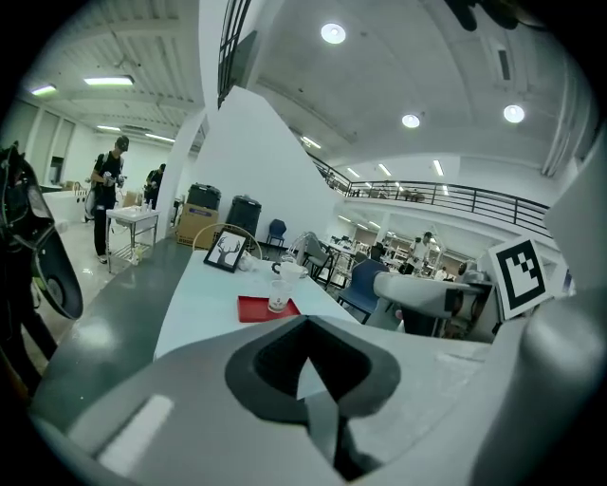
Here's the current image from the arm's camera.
### Pixel x=193, y=149 further away than pixel x=367, y=150?
No

### closest to cam between pixel x=336, y=289 and pixel x=372, y=228?
Pixel x=336, y=289

### Next: pixel x=224, y=138 or pixel x=297, y=167, which is closer to the camera?
Pixel x=224, y=138

### Estimate how far from the lens pixel x=213, y=233 is.
Roughly 2.22 m

### Estimate, in the real 3D scene, the distance from pixel x=297, y=167 to pixel x=213, y=233.
Roughly 2.57 m

### I need the actual distance from pixel x=193, y=149 to pixel x=367, y=150, not the on-screen one.
Roughly 5.44 m

